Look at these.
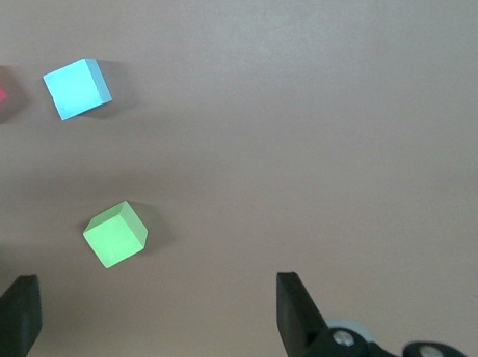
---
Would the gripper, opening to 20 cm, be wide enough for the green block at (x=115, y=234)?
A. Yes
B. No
A.
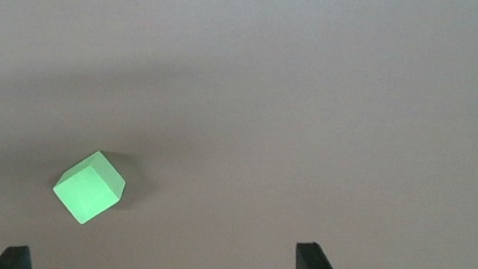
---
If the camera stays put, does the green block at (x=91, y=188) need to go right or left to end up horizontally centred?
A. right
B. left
A.
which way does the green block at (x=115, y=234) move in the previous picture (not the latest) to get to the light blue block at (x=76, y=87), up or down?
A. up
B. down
A.
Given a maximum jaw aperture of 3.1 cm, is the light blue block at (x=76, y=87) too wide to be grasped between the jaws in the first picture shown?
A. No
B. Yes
B.
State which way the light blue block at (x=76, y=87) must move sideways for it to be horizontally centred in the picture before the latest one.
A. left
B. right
B.
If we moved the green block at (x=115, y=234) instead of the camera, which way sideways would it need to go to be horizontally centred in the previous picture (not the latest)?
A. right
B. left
A.
